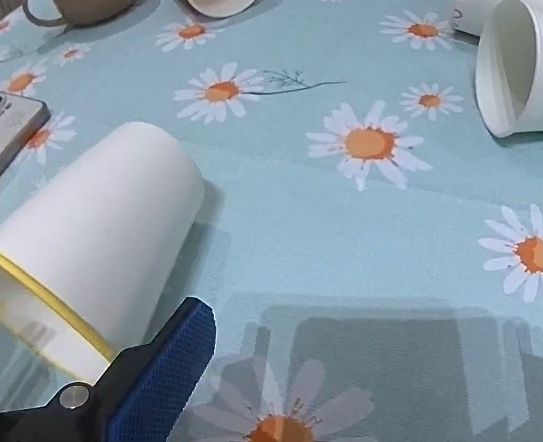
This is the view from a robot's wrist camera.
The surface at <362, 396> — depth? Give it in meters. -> 0.151 m
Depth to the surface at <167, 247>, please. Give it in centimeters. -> 16.6 cm
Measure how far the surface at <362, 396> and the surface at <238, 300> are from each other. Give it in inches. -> 2.5 in
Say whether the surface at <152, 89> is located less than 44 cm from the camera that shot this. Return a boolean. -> True
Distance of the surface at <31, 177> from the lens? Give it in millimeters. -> 254 mm
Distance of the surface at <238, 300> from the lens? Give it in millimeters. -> 184 mm
